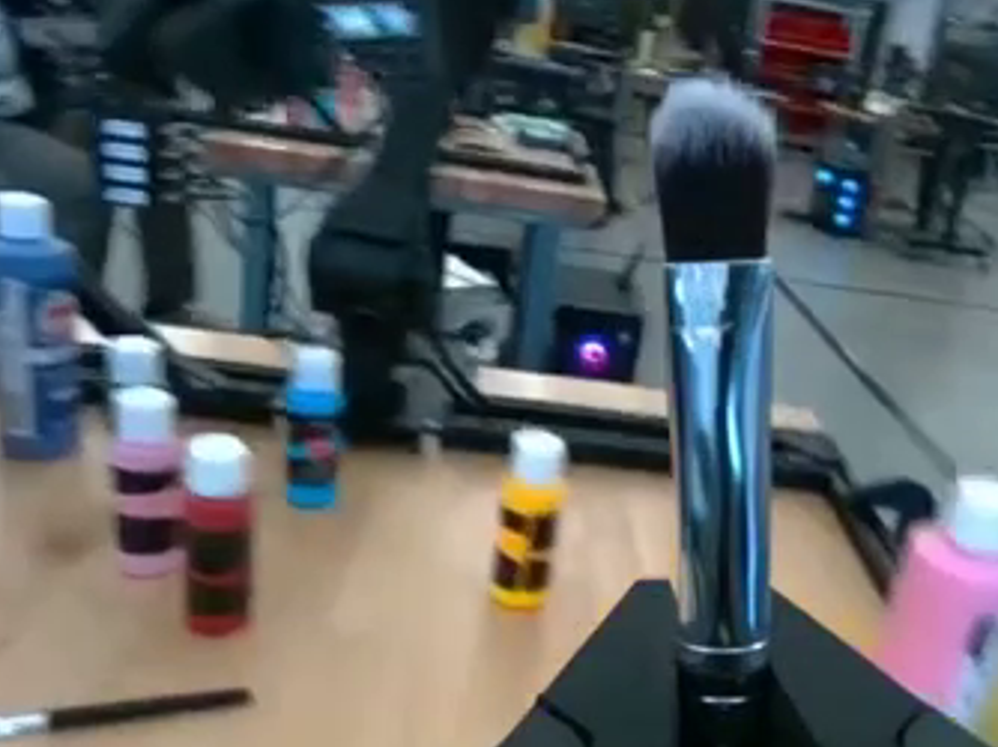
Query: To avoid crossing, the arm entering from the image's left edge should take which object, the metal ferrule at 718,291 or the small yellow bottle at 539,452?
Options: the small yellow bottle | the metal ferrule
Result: the small yellow bottle
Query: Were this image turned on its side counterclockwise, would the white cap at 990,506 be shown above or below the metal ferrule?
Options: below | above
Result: above
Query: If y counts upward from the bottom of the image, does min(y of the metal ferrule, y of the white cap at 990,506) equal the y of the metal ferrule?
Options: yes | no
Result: no
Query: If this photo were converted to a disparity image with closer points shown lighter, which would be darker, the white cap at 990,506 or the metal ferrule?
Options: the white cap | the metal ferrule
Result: the white cap
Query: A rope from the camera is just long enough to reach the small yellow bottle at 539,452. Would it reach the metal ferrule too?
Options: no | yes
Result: yes
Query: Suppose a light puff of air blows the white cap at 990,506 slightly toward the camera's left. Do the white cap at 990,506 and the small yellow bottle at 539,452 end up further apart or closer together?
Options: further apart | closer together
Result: closer together
